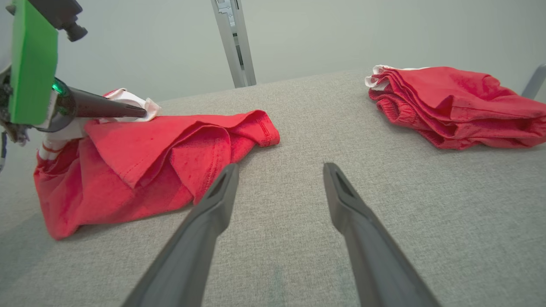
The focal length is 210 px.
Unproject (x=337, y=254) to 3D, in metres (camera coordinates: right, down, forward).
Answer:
(0.050, 0.078, 0.163)

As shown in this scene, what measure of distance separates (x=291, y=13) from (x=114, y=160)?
648mm

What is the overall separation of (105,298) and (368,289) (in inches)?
7.93

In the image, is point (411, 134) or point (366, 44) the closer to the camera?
point (411, 134)

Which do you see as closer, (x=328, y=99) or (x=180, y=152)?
(x=180, y=152)

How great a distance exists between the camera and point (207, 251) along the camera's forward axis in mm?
71

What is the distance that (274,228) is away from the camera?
18.3cm

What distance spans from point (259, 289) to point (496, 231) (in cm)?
19.1

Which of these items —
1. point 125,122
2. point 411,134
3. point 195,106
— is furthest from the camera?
point 195,106

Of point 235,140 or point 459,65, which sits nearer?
point 235,140

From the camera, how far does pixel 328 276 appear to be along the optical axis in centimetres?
15.4

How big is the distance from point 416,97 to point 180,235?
0.887 ft

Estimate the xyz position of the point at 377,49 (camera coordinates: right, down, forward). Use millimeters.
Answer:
(356, -354, 711)

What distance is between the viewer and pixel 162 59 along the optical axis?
2.202 ft

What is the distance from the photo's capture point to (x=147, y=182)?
0.178m

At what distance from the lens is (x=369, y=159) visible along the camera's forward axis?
0.745 feet

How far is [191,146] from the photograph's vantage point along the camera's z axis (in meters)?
0.194

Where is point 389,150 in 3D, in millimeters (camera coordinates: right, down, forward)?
(129, -3, 232)

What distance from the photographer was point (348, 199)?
0.271 ft

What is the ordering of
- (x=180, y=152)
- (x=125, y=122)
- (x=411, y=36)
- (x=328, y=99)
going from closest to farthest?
(x=180, y=152), (x=125, y=122), (x=328, y=99), (x=411, y=36)

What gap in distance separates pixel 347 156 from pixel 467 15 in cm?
81.6

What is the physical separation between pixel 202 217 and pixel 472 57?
3.464 feet

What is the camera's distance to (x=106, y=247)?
18.8 centimetres
